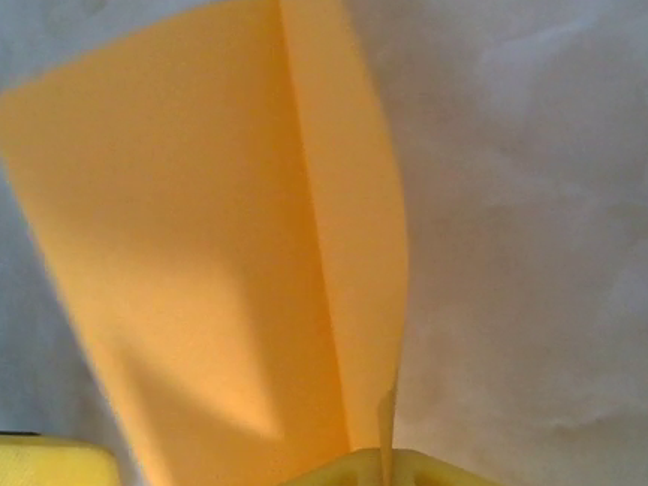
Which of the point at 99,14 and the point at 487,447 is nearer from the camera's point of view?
the point at 487,447

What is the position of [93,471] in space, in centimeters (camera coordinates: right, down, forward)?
(-6.2, 6.2, 16.2)

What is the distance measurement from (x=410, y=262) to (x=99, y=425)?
115 millimetres

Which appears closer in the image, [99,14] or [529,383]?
[529,383]

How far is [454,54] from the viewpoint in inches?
4.26

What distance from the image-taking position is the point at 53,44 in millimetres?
197

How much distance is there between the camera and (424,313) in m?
0.110

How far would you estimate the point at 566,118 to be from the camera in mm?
95

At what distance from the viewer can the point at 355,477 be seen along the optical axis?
3.13 inches

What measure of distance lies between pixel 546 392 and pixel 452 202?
3.7 cm

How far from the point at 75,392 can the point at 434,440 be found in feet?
0.402

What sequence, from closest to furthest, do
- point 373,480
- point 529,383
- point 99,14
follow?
point 373,480
point 529,383
point 99,14

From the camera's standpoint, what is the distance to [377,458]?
0.084 meters

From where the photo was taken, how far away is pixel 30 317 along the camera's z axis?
202 mm

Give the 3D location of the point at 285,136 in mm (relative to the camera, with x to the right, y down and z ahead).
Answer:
(-7, -21, 117)

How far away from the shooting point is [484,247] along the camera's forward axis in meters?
0.103

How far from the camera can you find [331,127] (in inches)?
4.32

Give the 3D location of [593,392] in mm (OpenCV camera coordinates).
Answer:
(44, 24, 91)

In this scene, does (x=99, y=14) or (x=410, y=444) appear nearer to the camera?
(x=410, y=444)

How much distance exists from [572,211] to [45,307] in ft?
0.549

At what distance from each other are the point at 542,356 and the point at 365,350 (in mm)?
31

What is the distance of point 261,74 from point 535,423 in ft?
0.274

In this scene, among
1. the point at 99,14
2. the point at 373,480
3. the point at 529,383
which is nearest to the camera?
the point at 373,480
